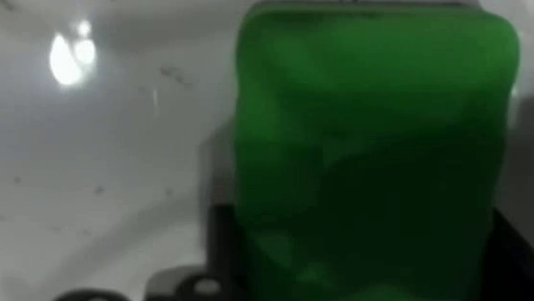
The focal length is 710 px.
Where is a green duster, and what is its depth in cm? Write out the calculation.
Location: (369, 91)
Edge pixels: (234, 189), (493, 200)
Apparent span = √((493 − 234)² + (200 − 189)²) = 259 px
Actual span ≈ 5.4 cm
Depth = focal length × actual span / apparent span = 710 × 5.4 / 259 = 14.8 cm
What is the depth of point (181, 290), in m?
0.123
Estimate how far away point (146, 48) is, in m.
0.161
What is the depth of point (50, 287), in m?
0.182
